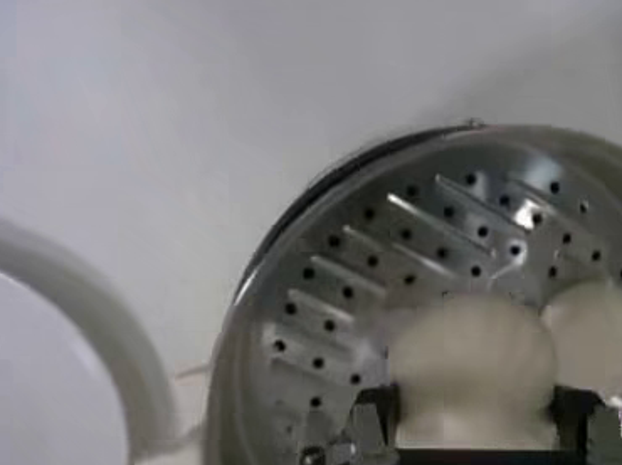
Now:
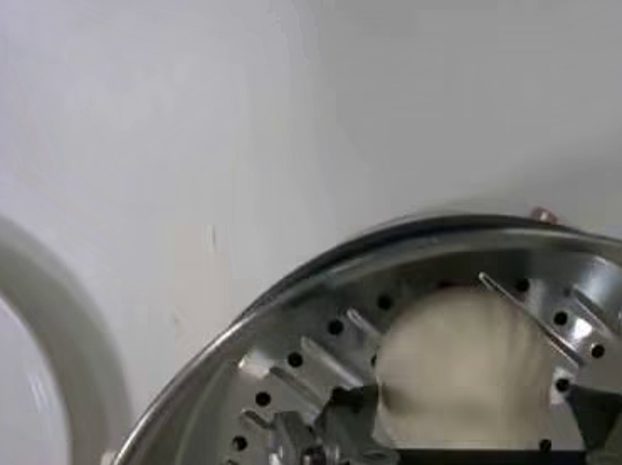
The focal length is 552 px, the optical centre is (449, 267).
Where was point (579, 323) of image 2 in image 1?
[519, 200]
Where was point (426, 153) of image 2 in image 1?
[364, 83]
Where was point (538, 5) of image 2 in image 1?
out of view
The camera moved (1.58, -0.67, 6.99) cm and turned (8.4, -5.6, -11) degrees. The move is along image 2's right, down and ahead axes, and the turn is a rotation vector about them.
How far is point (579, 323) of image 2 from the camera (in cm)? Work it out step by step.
Match in image 1: (519, 200)
Lens distortion: small
Corrected for the turn = (519, 200) rotated by (-8.4, 5.6, 11) degrees = (578, 300)
Parallax in y = 300 - 323 = -23 px
Pixels from centre = 300 - 267 = 33 px
Depth = (focal length * move down - pixels from centre * move ahead) / parallax = (552 * (-0.67) - 33 * 6.99) / (-23) = (-369.84 - 230.67) / (-23) = -600.51 / (-23) = 26.1 cm
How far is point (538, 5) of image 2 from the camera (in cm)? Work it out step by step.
Match in image 1: out of view, so can't triangulate
Depth ~ 38.1 cm
